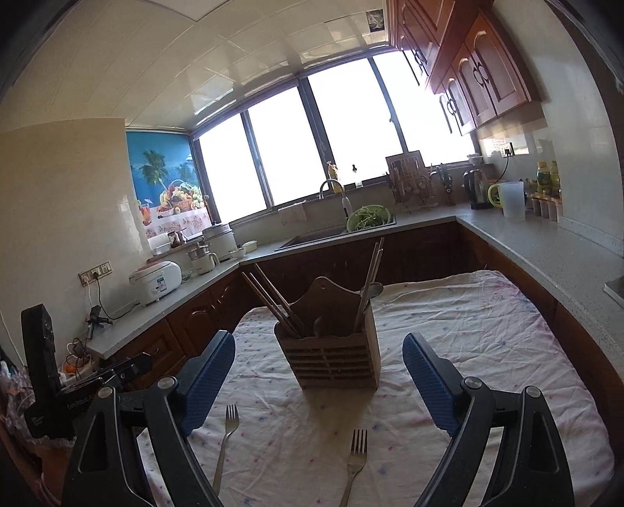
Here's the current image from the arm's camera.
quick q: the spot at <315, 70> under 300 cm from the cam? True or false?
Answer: True.
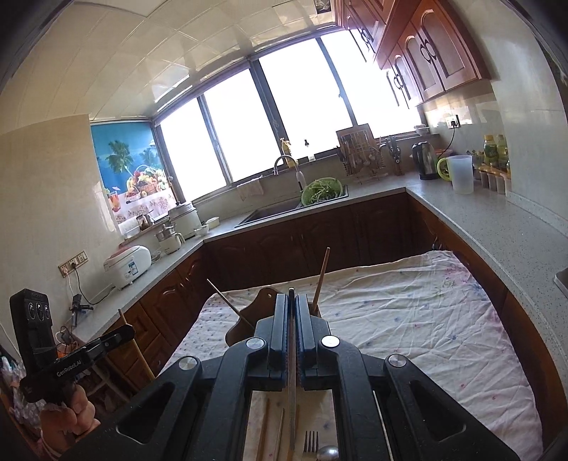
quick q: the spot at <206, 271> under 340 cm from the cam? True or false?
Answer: True.
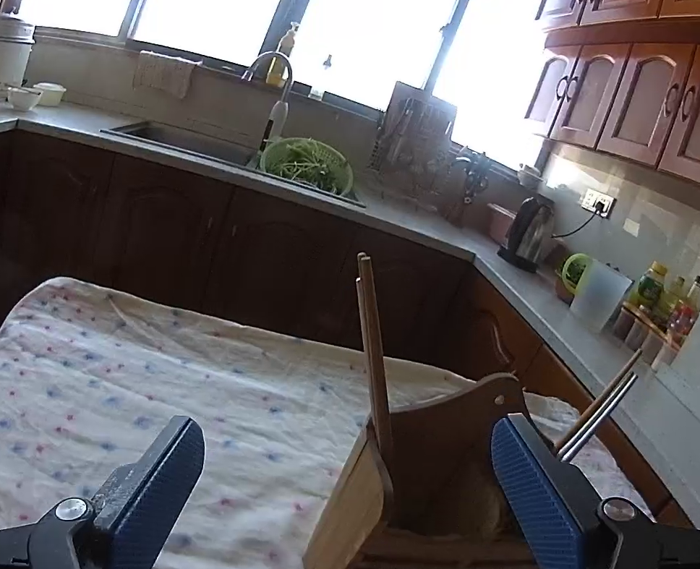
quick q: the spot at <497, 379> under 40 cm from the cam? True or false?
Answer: True.
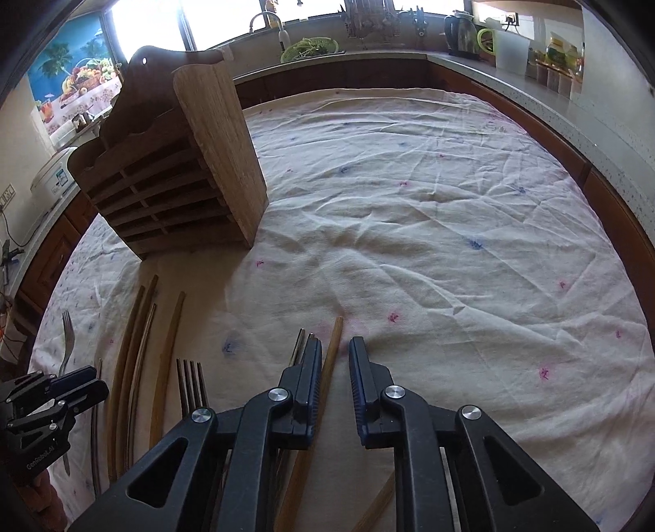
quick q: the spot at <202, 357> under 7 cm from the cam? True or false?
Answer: False.
